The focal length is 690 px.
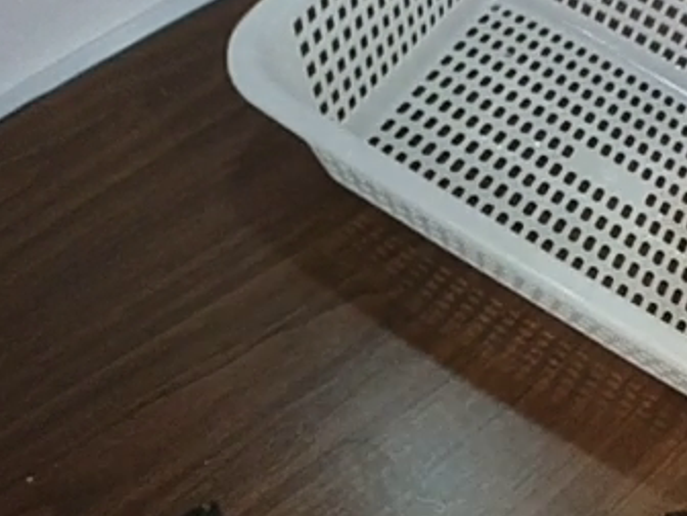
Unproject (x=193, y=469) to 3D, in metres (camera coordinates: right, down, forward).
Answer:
(-0.073, 0.101, 0.316)

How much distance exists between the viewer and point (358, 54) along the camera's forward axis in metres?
0.358

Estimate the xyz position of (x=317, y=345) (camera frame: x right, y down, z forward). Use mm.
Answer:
(-13, 43, 342)

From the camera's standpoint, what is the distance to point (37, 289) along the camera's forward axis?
35.8 cm

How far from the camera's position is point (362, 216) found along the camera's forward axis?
14.72 inches

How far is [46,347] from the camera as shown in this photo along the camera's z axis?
0.343m

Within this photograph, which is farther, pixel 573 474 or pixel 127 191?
pixel 127 191

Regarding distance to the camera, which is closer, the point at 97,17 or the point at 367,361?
the point at 367,361

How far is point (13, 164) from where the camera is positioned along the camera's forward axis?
1.295 feet

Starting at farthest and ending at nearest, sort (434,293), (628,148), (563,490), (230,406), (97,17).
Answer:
(97,17) → (628,148) → (434,293) → (230,406) → (563,490)

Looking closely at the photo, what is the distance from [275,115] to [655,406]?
0.235m

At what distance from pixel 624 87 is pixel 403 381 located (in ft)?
0.773

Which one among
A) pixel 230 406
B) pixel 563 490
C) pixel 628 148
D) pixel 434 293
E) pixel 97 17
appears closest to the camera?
pixel 563 490

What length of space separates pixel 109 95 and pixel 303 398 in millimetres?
230

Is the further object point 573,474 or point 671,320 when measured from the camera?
point 671,320

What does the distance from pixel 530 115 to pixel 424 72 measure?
7.1 cm

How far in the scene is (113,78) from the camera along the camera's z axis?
0.422 metres

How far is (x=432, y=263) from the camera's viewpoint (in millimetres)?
361

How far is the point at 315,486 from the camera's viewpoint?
12.28 inches

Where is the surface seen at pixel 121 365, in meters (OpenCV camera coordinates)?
(-0.114, 0.056, 0.339)

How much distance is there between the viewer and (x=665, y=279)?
13.56 inches

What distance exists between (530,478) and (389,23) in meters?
0.252

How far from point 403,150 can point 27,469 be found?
0.875 feet
